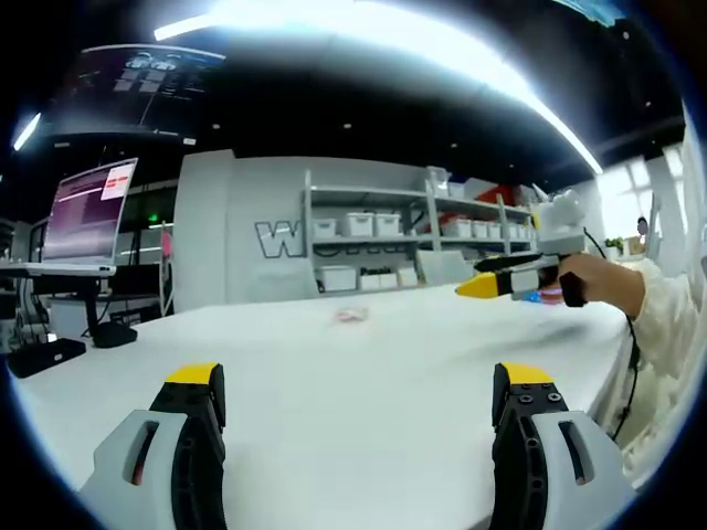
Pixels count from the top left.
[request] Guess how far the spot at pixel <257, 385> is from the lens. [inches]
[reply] ~7.0in
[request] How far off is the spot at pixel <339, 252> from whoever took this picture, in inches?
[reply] ~122.4in
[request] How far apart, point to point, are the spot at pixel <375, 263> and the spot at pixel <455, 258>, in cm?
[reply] ~161.5cm
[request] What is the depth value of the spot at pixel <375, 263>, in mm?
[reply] ~3264mm
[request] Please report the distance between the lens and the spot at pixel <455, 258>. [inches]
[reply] ~68.5in
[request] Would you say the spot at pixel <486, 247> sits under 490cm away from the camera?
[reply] yes
